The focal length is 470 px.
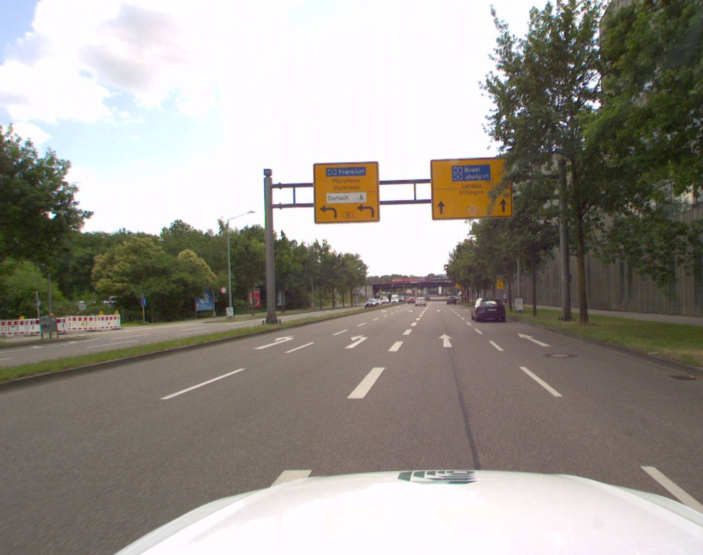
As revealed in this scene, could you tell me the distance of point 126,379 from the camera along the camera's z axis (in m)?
9.62

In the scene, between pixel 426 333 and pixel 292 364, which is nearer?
pixel 292 364

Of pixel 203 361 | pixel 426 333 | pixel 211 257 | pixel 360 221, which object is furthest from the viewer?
pixel 211 257

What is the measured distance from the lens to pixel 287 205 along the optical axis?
78.6 feet

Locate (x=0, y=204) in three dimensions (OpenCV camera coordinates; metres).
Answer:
(-14.86, -3.07, 23.39)

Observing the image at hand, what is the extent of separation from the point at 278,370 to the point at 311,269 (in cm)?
6160

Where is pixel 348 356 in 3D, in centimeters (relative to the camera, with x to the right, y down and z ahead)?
(2, 200, 1209)

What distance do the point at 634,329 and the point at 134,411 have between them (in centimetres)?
1574

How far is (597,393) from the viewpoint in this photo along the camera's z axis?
6521mm

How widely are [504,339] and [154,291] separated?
41242 mm

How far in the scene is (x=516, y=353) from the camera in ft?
37.6

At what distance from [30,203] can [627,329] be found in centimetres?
2528

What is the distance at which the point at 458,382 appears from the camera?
26.2 feet

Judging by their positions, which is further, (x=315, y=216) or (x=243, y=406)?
(x=315, y=216)

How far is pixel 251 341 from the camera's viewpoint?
17.3m

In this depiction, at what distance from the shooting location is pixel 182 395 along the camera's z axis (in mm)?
7872

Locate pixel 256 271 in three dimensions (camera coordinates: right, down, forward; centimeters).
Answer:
(-978, -52, 5334)

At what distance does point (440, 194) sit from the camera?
74.4ft

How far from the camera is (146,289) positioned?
50393 millimetres

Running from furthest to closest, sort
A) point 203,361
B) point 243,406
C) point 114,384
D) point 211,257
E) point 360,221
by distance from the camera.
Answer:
point 211,257
point 360,221
point 203,361
point 114,384
point 243,406

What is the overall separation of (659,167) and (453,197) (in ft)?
43.7

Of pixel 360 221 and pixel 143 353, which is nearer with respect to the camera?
pixel 143 353

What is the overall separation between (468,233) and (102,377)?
1382 inches
